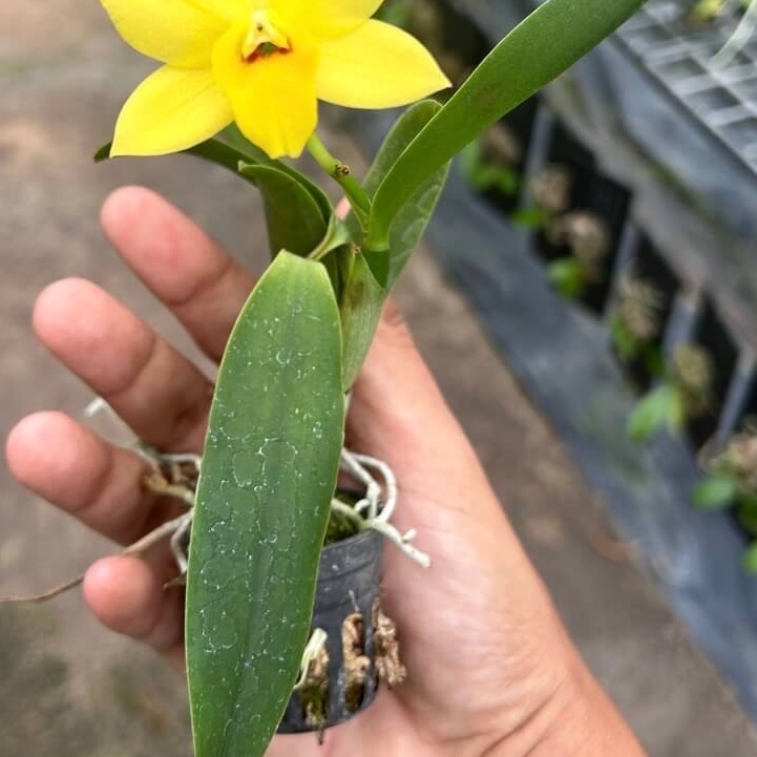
the green orchid leaf at pixel column 547, row 49 distance from lens: 317 mm.
camera proximity the nursery pot at pixel column 339, row 629 vs the yellow orchid flower at pixel column 261, row 18: The yellow orchid flower.
point column 141, row 581 distance from viewpoint: 409 mm.
camera proximity point column 171, row 79 vs point column 139, row 230: Point column 171, row 79.
